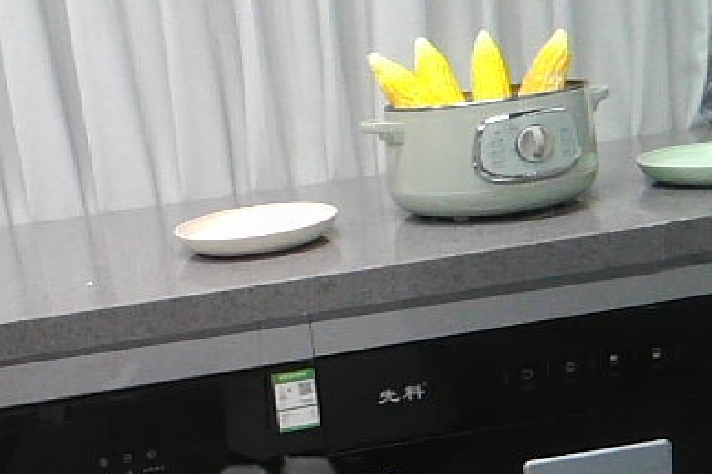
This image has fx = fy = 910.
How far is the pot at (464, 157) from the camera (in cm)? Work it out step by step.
Real span ~ 23.0 cm
Edge pixels: (389, 168), (594, 140)
Span in pixels = sqrt((594 - 389)**2 + (168 - 140)**2) = 207 px
Depth = focal length * real span / span in pixels = 910 * 23.0 / 207 = 101.1 cm
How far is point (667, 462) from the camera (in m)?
1.01
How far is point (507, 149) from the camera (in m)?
0.99
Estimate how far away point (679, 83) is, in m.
1.56
